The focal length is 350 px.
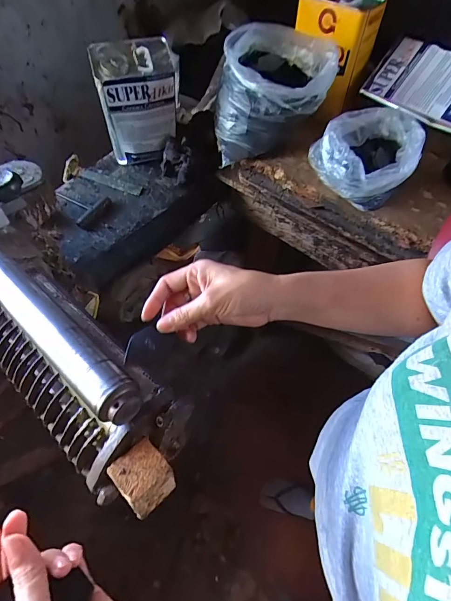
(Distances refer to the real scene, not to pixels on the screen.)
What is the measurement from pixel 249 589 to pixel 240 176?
3.810ft

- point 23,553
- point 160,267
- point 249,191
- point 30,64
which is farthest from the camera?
point 160,267

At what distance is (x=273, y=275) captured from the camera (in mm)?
345

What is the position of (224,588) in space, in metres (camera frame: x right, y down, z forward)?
(-0.002, 0.851, 1.044)

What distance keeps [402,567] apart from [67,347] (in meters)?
0.292

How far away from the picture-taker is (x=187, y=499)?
114.5 cm

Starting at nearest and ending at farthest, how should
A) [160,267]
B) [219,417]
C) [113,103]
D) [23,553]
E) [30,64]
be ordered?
[23,553]
[113,103]
[30,64]
[219,417]
[160,267]

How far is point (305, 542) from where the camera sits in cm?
105.4

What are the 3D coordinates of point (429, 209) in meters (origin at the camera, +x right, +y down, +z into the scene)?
(0.418, -0.186, 0.723)

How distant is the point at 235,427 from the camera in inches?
52.59

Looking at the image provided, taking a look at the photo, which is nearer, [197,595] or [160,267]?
[197,595]

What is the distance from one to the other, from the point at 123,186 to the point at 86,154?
1.628 ft

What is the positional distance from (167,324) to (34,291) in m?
0.147

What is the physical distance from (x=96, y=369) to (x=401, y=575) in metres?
0.255

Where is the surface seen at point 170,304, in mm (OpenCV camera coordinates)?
(-59, 4, 378)

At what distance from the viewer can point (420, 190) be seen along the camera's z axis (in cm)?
76.6

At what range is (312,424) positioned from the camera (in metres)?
1.357

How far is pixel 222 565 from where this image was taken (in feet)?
3.449

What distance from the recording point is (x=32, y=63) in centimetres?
98.2

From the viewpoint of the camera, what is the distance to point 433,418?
232 mm

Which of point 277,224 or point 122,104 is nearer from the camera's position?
point 122,104

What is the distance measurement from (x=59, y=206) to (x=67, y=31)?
0.593m

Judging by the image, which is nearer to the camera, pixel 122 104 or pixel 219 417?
pixel 122 104
